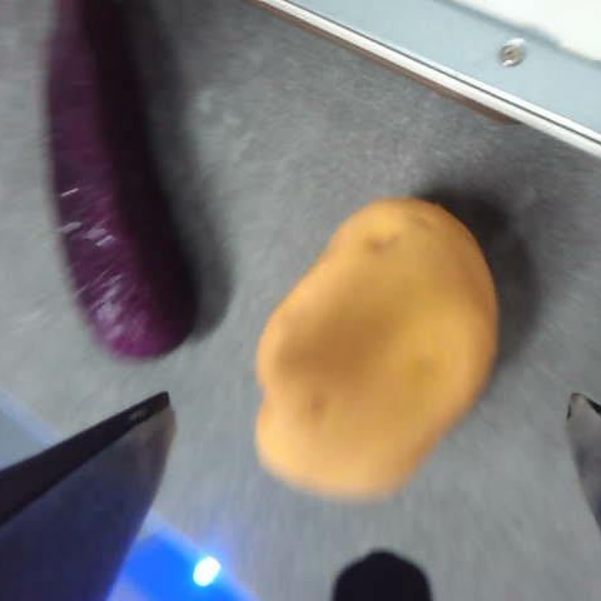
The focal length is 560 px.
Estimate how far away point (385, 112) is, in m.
0.204
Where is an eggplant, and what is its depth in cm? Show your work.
Position in the image: (128, 266)
Endpoints: (54, 192), (154, 165)
Apparent span = √((154 − 54)² + (192 − 165)²) = 104 px
Actual span ≈ 3.7 cm
Depth = focal length × actual span ÷ apparent span = 560 × 3.7 ÷ 104 = 19.9 cm
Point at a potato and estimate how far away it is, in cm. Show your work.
Position in the image: (378, 349)
Endpoints: (281, 477), (468, 233)
Apparent span = √((468 − 281)² + (477 − 233)²) = 307 px
Actual span ≈ 8.9 cm
Depth = focal length × actual span ÷ apparent span = 560 × 8.9 ÷ 307 = 16.2 cm
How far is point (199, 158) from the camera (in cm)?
22.5
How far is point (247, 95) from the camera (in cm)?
22.0
